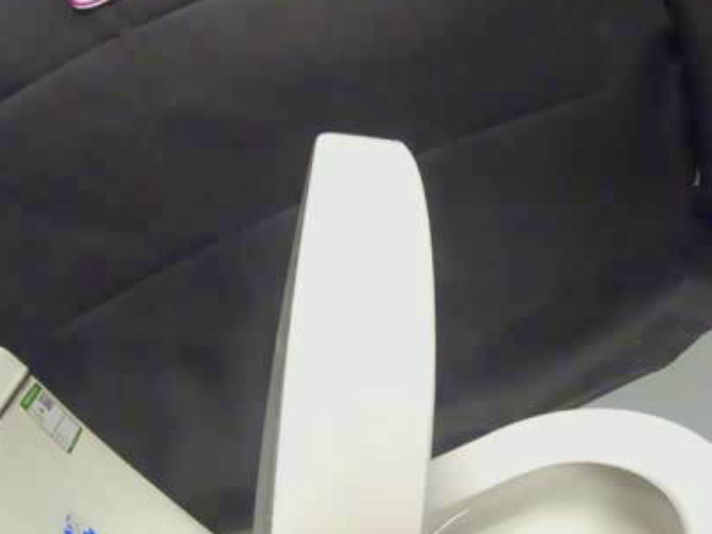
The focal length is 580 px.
Comparing how far the black cloth wall at column 245, row 113 and the spot at column 242, row 482 are from the camera, the nearer is the black cloth wall at column 245, row 113.
Seen from the camera, the spot at column 561, row 122 lies at a depth of 781 mm.
The z-distance from the camera to the spot at column 76, row 124 is 675 mm.
The distance of the spot at column 561, row 122 from the spot at column 261, row 217 is about 447 mm.
The z-distance from the camera to the spot at column 143, row 145 is 702 mm.
Measured from the camera, the spot at column 194, row 275 is 776 mm away.
The spot at column 672, row 397 sits 762 mm from the camera.
